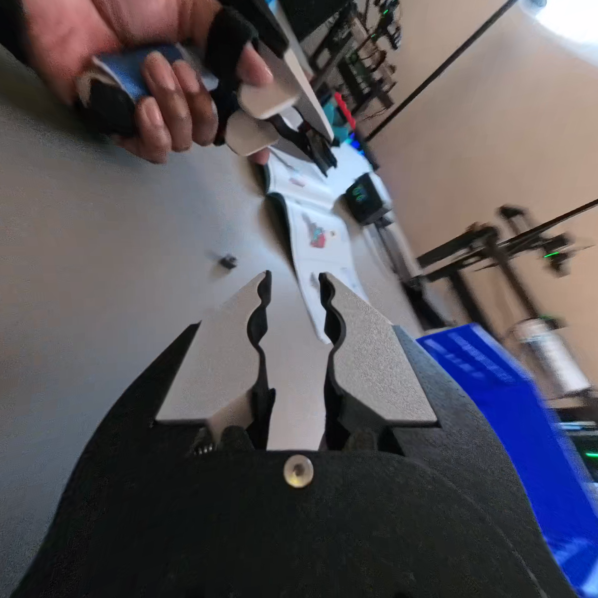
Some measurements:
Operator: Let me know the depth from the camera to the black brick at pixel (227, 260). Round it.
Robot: ~21 cm
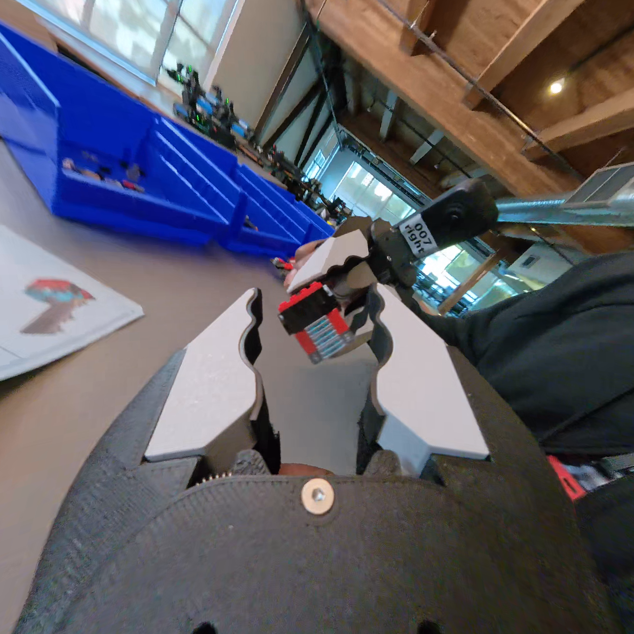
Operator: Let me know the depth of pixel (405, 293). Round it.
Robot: ~26 cm
